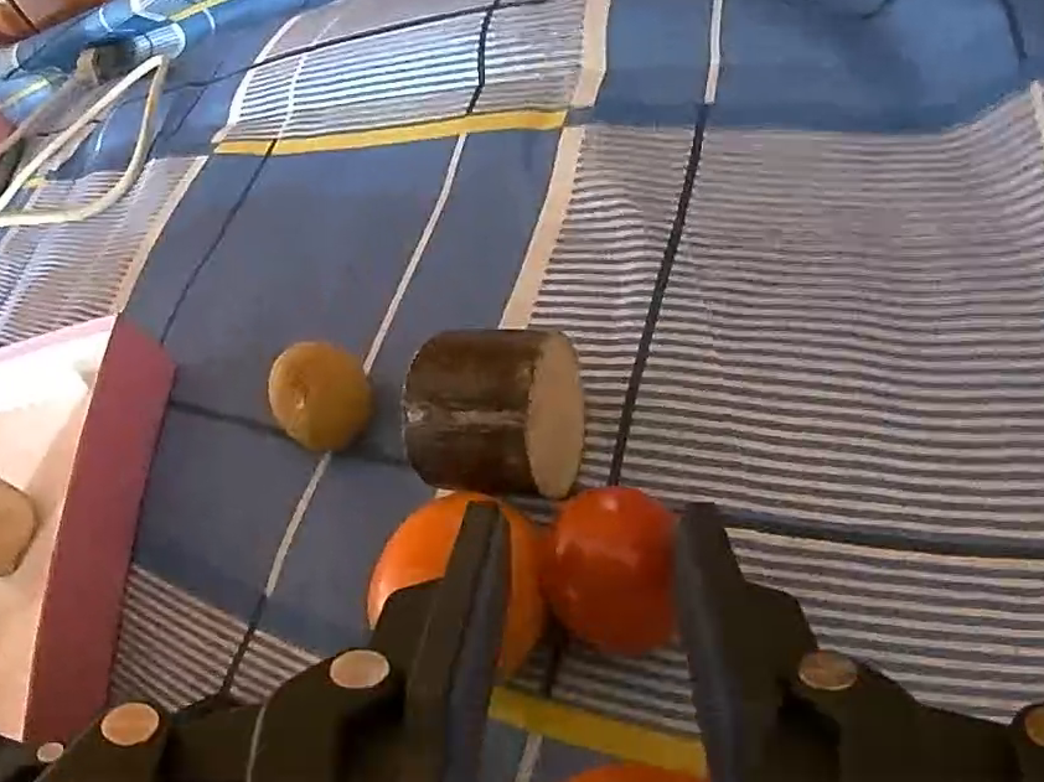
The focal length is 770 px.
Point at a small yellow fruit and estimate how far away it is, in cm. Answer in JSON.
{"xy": [318, 388], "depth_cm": 17.5}
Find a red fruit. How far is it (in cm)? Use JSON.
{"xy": [606, 573], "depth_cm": 12.5}
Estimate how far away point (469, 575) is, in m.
0.097
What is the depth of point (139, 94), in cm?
36.2
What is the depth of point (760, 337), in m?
0.163
